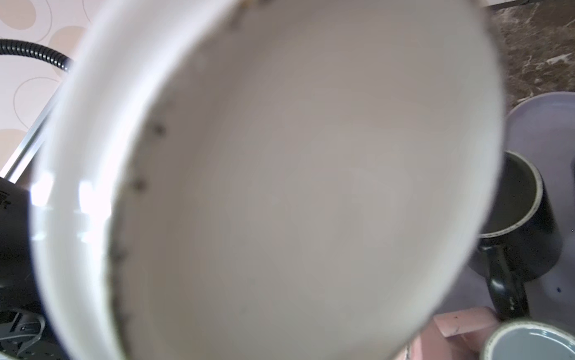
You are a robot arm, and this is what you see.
Tell me the distance between the surface at x=503, y=31 and the surface at x=71, y=38. Measure in millimeters. Roughly is fine.
722
Camera distance of the surface at x=533, y=276? Measure in millimeters. Roughly is fine.
268
I'd like the distance from the camera to the surface at x=71, y=38. Measure in millimeters. Roughly is fine.
485
What depth does the camera see the surface at x=440, y=351 at? Measure in millimeters. Roughly is fine.
212
Please report how much more distance separates the camera from the surface at x=540, y=8 than from the surface at x=433, y=346. Measure in millimeters. Roughly is fine.
192
Who is nearer to the camera, the surface at x=503, y=31 or the surface at x=524, y=264?
surface at x=524, y=264
How far is it from the surface at x=440, y=351 over to the surface at x=433, y=346? Measure in millimeters. Roughly is fine.
6
